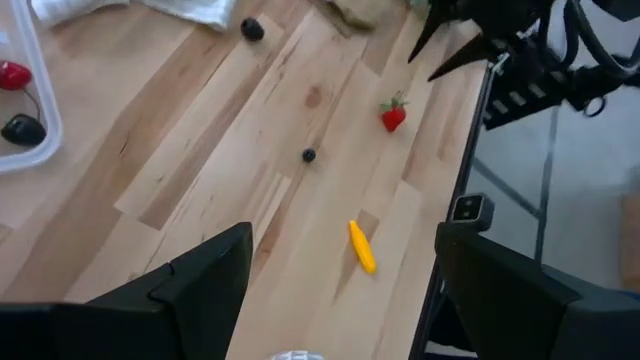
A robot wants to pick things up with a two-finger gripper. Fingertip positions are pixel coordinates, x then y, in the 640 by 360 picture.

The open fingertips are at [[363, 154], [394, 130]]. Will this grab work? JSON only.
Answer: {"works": false, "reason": "finger_hits_object"}

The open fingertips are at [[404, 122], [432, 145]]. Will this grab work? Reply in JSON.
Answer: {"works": false, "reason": "misses"}

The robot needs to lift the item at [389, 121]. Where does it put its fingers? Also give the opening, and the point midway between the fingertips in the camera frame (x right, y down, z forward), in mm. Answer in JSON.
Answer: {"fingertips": [[378, 106], [402, 126]], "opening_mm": 48, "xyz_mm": [98, -94, 461]}

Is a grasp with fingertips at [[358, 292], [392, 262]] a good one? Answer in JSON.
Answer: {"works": false, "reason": "misses"}

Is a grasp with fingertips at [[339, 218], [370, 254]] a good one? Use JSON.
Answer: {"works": false, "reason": "finger_hits_object"}

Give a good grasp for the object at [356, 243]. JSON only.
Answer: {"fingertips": [[346, 253], [370, 241]]}

